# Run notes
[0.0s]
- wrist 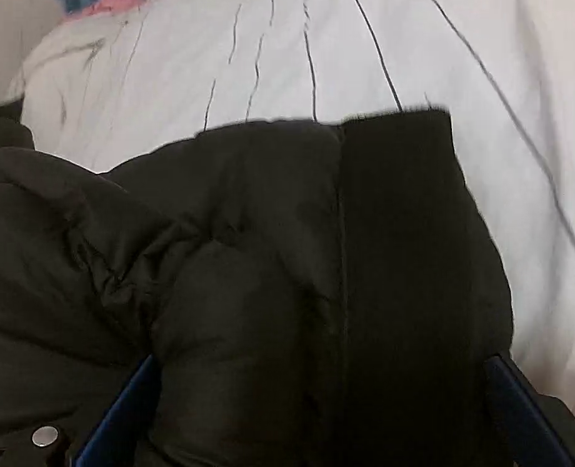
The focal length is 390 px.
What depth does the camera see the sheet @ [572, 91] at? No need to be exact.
12 cm.

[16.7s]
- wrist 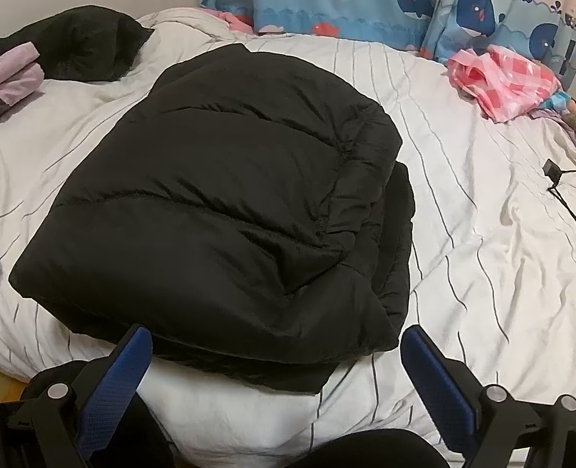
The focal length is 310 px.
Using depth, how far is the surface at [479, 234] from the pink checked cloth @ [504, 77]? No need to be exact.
80 cm.

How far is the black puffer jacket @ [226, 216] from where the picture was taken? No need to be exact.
17 cm.

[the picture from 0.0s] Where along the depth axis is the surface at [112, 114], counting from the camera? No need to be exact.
54 cm.

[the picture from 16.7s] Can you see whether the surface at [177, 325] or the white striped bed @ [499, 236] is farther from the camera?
The white striped bed @ [499, 236].

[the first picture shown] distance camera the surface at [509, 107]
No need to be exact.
15 cm.

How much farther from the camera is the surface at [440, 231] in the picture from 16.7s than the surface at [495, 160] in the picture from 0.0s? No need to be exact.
22 cm.

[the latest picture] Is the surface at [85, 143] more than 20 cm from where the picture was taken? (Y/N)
Y.

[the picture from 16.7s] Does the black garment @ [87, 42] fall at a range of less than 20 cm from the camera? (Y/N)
N.

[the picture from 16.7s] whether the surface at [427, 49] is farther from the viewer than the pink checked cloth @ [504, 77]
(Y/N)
Y.

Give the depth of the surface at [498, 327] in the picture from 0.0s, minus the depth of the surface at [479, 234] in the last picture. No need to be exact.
-24 cm.

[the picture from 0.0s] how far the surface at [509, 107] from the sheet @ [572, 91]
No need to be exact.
3 cm.

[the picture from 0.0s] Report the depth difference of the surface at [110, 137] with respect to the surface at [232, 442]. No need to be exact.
40 cm.

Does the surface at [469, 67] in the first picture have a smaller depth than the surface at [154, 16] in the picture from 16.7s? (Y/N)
Y.

